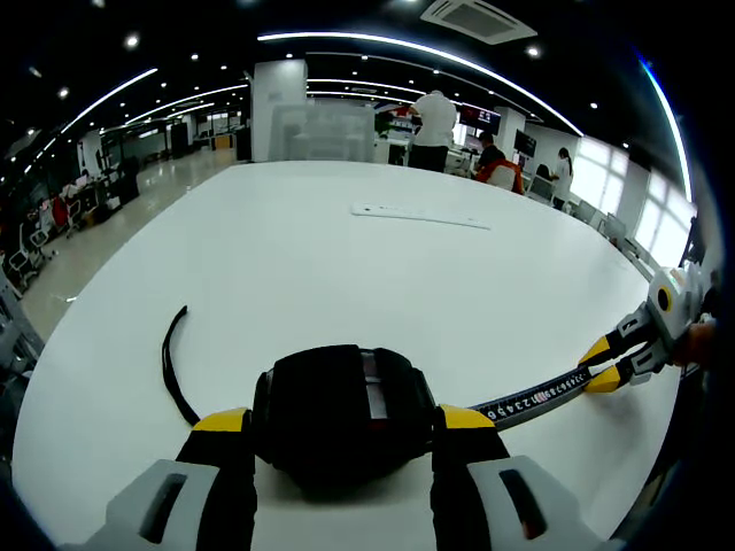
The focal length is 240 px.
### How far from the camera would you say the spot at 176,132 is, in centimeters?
approximately 358.7 cm

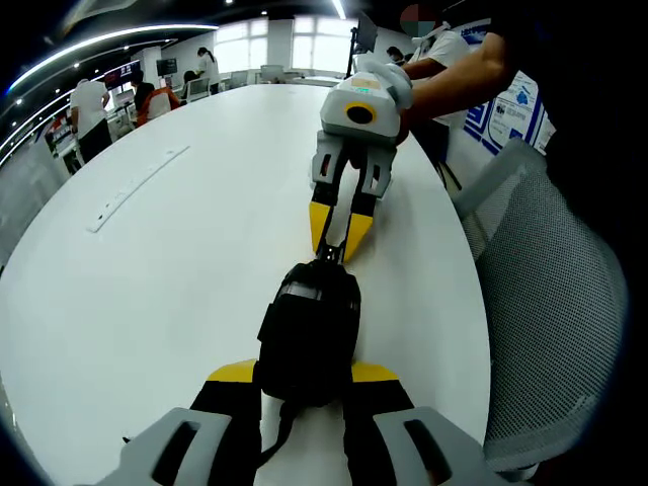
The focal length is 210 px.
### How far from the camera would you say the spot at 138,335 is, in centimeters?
approximately 14.9 cm

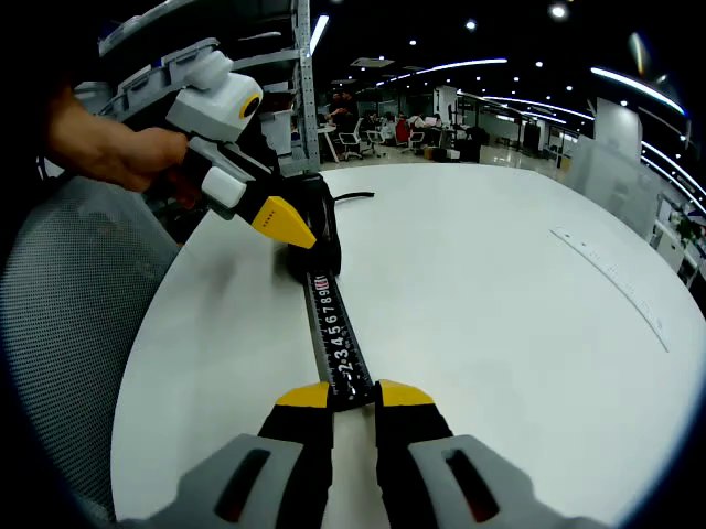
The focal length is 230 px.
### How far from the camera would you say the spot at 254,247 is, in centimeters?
approximately 26.9 cm

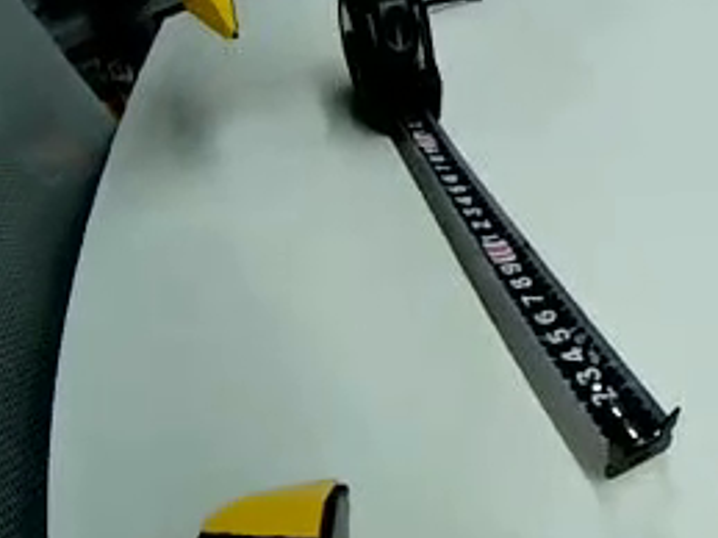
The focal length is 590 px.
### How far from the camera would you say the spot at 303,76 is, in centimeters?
approximately 42.5 cm

